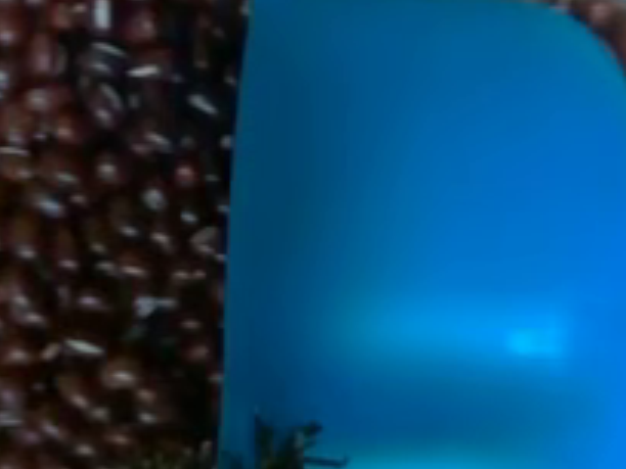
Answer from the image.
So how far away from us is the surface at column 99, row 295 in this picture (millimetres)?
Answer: 151 mm
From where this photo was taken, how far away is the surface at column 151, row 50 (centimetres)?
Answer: 14.3 cm
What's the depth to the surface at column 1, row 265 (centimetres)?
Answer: 14.7 cm
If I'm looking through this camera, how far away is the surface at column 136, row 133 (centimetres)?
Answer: 14.5 cm
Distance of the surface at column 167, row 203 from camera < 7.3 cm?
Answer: no
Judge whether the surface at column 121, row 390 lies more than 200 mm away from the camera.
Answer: no
